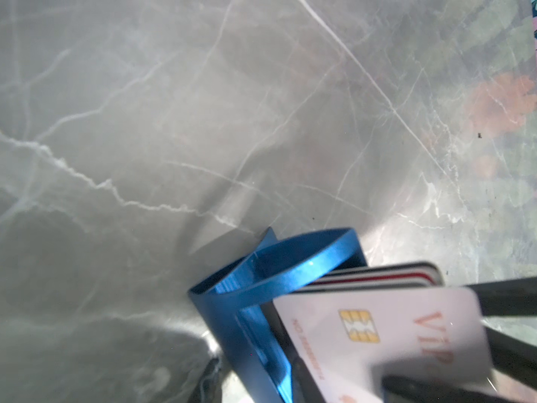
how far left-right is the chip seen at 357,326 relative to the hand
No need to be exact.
right by 3 cm
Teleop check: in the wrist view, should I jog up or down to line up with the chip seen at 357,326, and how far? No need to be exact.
up by 3 cm
